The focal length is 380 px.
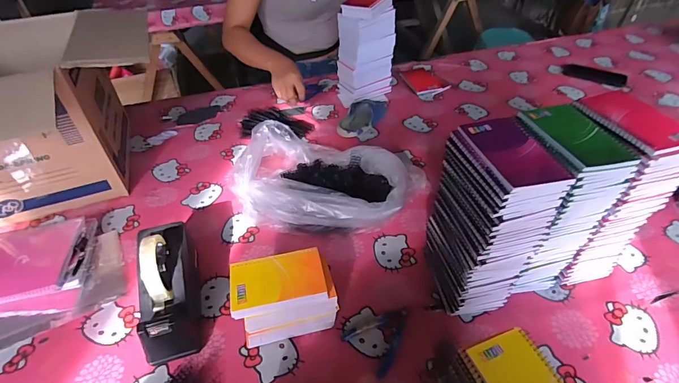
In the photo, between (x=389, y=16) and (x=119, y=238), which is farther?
(x=389, y=16)

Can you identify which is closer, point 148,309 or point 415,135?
point 148,309

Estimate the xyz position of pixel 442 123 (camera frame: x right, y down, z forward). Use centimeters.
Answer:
(27.9, -18.3, 103.5)

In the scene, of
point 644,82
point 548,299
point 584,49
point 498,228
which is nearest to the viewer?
point 498,228

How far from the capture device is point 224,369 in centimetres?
56.5

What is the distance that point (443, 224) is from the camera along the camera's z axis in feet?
1.947

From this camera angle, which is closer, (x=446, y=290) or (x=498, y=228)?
(x=498, y=228)

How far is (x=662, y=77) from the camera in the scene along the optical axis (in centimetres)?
119.1

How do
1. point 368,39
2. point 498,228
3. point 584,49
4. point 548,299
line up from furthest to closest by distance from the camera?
point 584,49 → point 368,39 → point 548,299 → point 498,228

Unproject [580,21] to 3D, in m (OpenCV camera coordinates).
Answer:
(1.266, -0.891, 2.014)

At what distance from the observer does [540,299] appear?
641 millimetres

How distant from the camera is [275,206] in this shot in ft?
2.369

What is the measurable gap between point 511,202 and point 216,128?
2.750ft

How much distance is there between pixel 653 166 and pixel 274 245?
1.939ft

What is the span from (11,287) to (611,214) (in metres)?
1.054

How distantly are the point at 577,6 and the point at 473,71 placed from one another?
1.294 m

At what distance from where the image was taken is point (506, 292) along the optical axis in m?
0.605

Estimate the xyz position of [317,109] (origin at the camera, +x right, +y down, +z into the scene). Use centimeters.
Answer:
(-6.3, -23.5, 110.0)

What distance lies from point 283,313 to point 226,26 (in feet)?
2.908

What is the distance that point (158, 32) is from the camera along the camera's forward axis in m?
1.939

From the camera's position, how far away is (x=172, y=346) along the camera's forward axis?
54.6 centimetres

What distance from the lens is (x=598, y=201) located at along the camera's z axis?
1.633ft

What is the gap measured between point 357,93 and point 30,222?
2.764 ft
